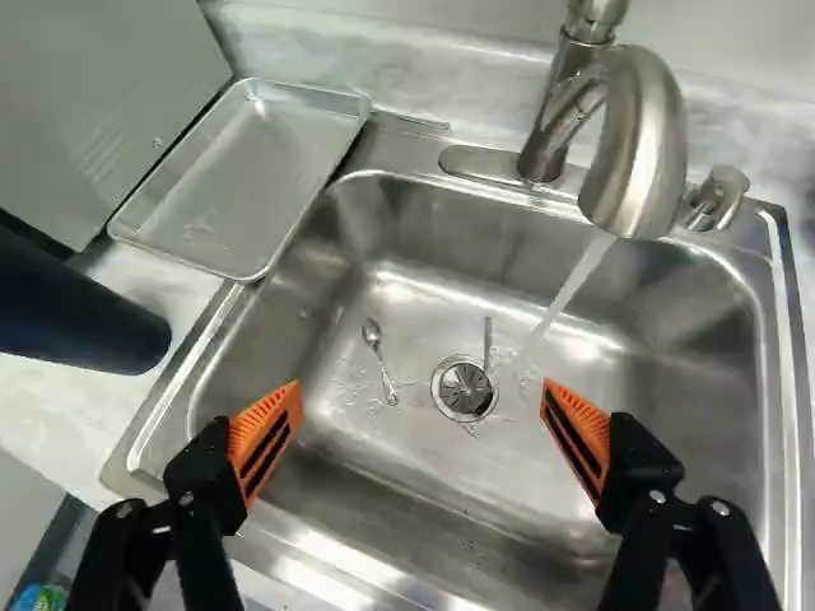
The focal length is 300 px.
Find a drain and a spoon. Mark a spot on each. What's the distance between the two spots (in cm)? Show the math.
Drain: at (465, 393), depth: about 49.0 cm
Spoon: at (372, 334), depth: about 51.8 cm
Gap across the image: about 18.3 cm
Depth gap = 51.8 - 49.0 = 2.8 cm
Distance = sqrt(gap across the image^2 + depth gap^2) = sqrt(18.3^2 + 2.8^2) = 18.5 cm
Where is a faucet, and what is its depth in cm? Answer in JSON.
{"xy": [632, 196], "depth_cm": 14.8}
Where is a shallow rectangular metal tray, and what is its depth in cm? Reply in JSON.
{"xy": [227, 196], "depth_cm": 38.3}
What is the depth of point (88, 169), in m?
0.314
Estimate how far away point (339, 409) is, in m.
0.490
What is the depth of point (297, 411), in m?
0.177
